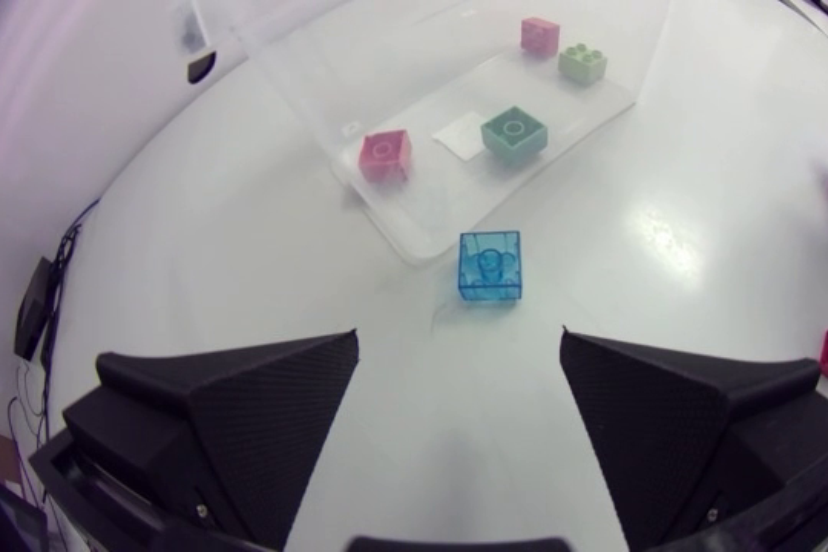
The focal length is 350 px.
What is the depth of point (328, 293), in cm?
20.8
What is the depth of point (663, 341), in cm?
16.0
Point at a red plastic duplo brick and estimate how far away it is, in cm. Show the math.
Position in the image: (385, 154)
Endpoints: (359, 156), (410, 156)
Apparent span = 410 - 359 = 51 px
Real span ≈ 3.4 cm
Distance = focal length × real span / apparent span = 350 × 3.4 / 51 = 23.3 cm
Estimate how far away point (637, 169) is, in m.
0.21
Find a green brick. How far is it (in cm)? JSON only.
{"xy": [583, 62], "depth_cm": 22.2}
